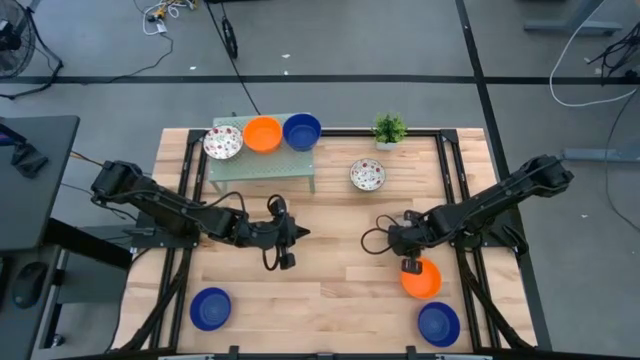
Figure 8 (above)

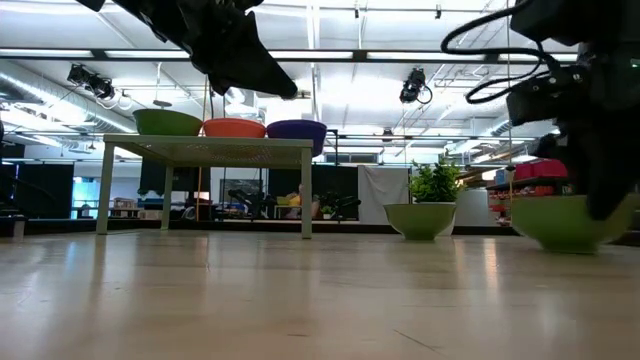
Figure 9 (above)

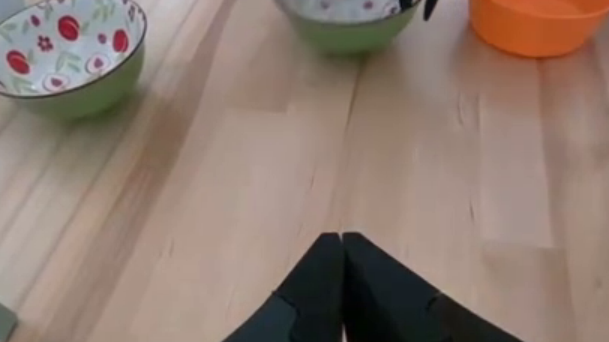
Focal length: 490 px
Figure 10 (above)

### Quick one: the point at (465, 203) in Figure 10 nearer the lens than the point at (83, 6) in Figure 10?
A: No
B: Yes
B: Yes

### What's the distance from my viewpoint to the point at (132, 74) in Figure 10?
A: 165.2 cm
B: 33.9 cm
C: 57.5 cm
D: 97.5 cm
B: 33.9 cm

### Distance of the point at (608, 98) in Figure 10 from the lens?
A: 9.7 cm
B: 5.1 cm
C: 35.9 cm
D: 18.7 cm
C: 35.9 cm

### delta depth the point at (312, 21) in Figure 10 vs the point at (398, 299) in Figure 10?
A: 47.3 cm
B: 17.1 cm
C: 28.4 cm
C: 28.4 cm

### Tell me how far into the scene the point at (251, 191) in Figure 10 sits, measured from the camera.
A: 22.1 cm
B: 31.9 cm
B: 31.9 cm

